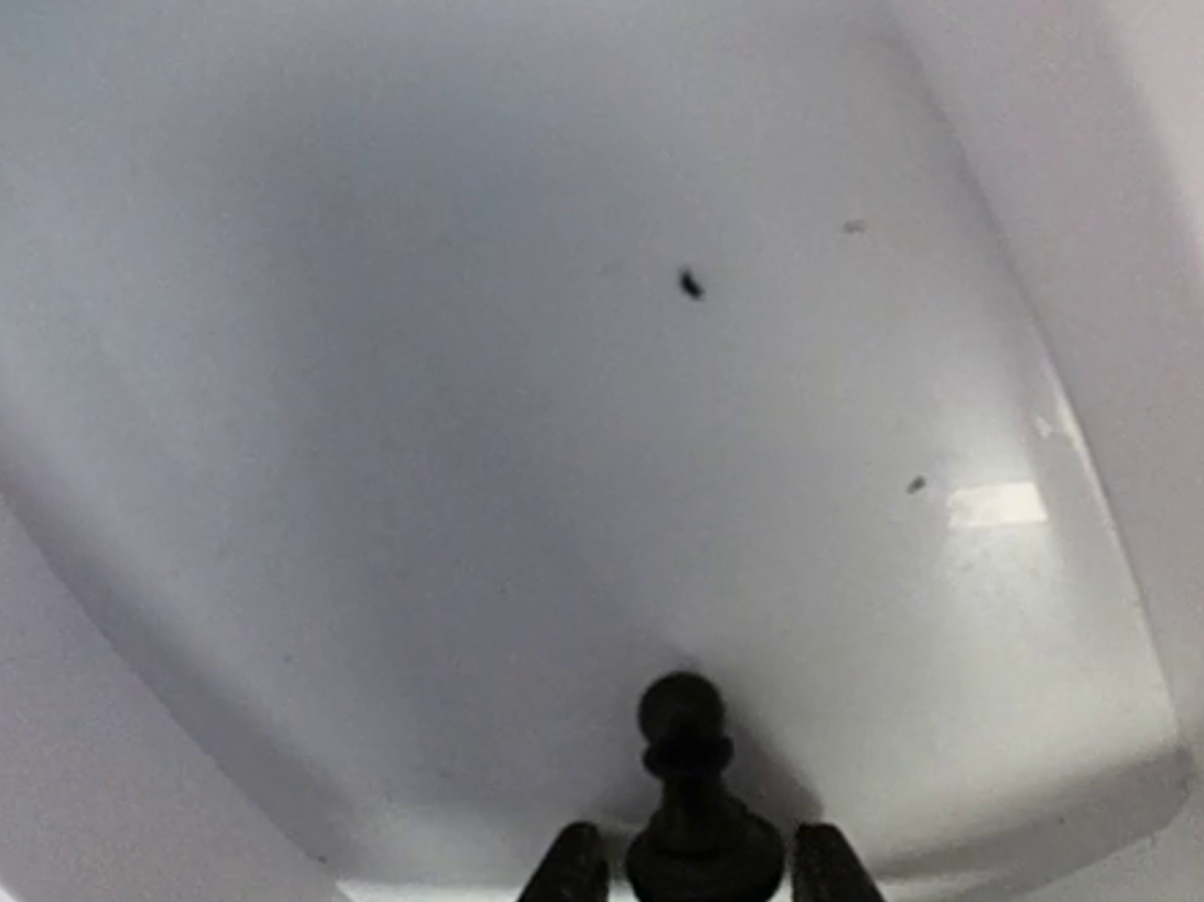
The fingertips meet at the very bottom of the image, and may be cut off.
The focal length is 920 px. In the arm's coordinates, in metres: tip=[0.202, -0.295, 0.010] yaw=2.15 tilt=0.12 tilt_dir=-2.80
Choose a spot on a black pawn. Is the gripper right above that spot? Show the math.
Black pawn: pixel (707, 859)
Going straight down, the gripper lands at: (702, 865)
Error right in the picture ≈ 0.000 m
Error up in the picture ≈ 0.009 m
Picture right, in the arm's axes = (cos(yaw), sin(yaw)) = (cos(2.15), sin(2.15)) = (-0.547, 0.837)
Picture up, in the arm's axes = (-sin(yaw), cos(yaw)) = (-0.837, -0.547)
Move = error right · picture right + error up · picture up = 0.000 · (-0.547, 0.837) + 0.009 · (-0.837, -0.547) = (-0.008, -0.005) m
Goal = tip + move = (0.202, -0.295) + (-0.008, -0.005) = (0.194, -0.300) m
Distance to move = √((-0.008)² + (-0.005)²) = 0.009 m
Lined up (within 0.02 m)? 0.009 < 0.02, so yes
